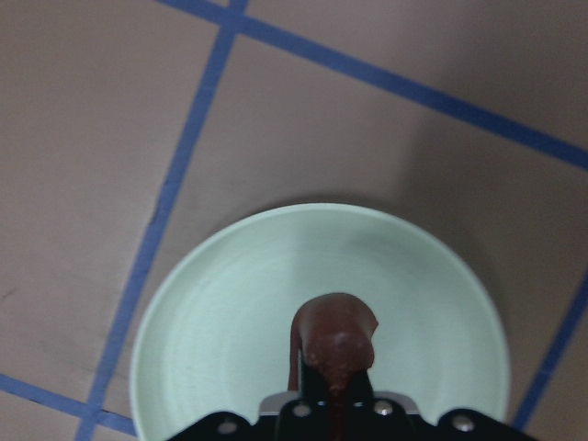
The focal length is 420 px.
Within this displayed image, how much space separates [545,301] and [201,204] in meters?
0.203

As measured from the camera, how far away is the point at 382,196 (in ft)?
0.773

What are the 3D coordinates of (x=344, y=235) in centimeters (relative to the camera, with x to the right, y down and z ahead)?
(2.5, 0.9, 22.9)

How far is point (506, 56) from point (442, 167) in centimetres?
6.7

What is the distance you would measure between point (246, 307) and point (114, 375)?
9.2cm

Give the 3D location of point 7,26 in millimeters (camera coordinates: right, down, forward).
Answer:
(-158, -106, 230)

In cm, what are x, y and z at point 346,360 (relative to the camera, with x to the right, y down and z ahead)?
(1.5, 4.4, 13.4)

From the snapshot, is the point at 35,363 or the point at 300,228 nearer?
the point at 300,228

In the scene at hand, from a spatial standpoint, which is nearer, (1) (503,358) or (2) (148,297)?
(1) (503,358)

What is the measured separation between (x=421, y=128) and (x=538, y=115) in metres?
0.063

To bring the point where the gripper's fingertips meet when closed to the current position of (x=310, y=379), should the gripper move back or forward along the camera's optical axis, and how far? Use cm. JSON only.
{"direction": "back", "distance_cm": 2.8}

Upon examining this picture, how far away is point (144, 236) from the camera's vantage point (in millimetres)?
242

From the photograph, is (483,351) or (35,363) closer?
(483,351)

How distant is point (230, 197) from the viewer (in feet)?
0.780

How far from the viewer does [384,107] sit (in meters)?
0.230

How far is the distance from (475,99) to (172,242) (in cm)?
18.5

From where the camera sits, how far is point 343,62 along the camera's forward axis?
0.228 meters

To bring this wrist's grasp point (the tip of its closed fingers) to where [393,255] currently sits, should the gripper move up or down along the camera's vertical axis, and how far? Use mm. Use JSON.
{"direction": "up", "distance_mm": 39}

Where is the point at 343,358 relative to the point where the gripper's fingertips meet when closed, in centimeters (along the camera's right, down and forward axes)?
(0.2, -1.5, -2.7)

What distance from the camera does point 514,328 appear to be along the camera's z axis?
24.4 centimetres

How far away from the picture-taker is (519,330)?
0.244 meters

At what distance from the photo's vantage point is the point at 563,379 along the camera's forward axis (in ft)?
0.810

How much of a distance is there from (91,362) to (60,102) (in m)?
0.151

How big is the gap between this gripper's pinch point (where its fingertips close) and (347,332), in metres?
0.032

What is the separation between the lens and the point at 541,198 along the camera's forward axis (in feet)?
0.768
